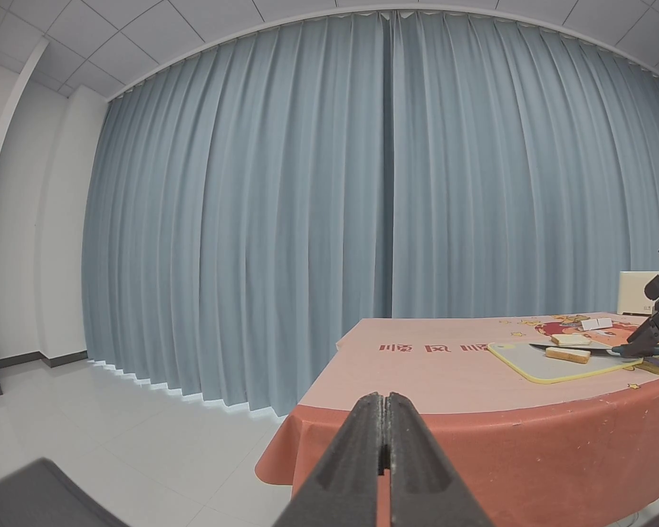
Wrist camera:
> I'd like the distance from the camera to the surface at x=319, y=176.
135.7 centimeters
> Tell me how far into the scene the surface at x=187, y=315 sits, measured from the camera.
156.8 centimeters
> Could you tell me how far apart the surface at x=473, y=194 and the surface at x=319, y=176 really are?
85.8 centimeters
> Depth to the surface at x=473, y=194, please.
114.8 centimeters
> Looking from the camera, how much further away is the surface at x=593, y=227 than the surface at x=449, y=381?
62.8 centimeters
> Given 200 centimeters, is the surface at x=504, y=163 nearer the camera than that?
Yes
